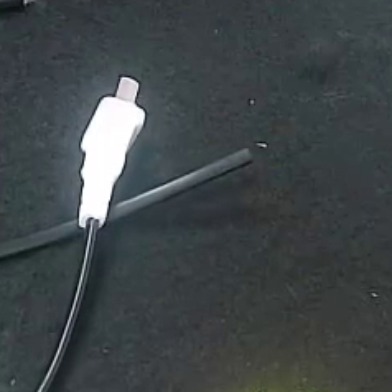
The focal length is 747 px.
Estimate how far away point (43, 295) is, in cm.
21.3
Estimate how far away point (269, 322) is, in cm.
22.1
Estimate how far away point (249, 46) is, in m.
0.28
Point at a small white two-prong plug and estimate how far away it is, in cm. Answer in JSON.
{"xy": [111, 147], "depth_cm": 22.7}
